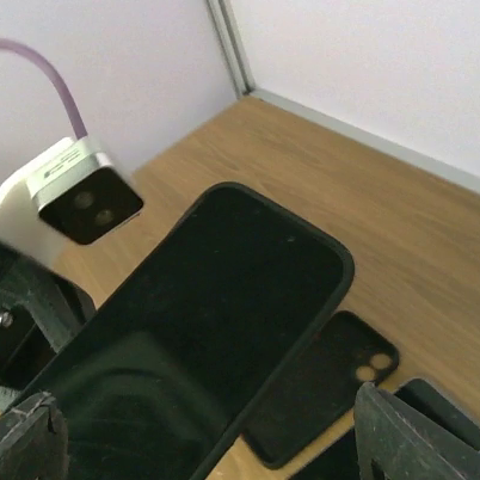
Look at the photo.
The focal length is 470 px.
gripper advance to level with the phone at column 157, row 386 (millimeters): 64
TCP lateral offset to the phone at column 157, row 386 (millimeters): left: 20
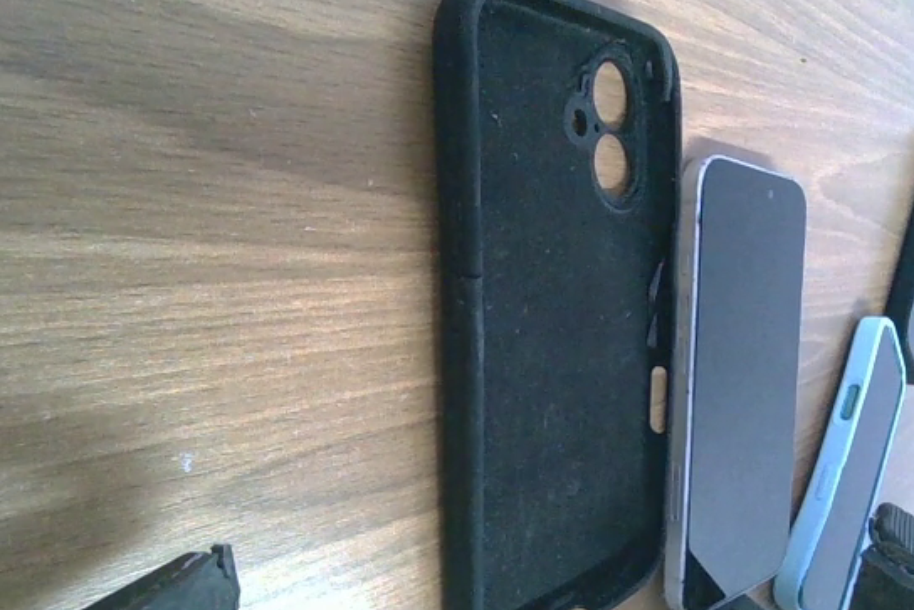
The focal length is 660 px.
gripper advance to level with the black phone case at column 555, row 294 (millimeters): 77
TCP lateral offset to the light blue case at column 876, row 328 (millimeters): right: 164
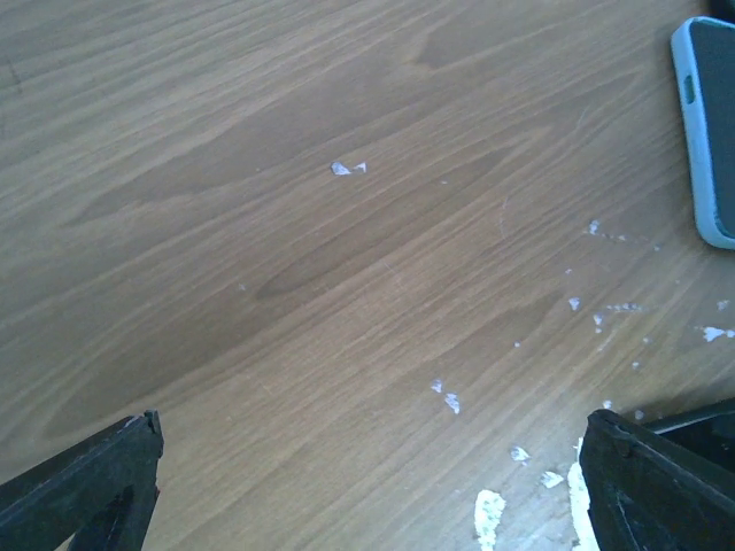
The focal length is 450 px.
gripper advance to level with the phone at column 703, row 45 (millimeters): 240
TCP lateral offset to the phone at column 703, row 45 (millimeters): right: 208
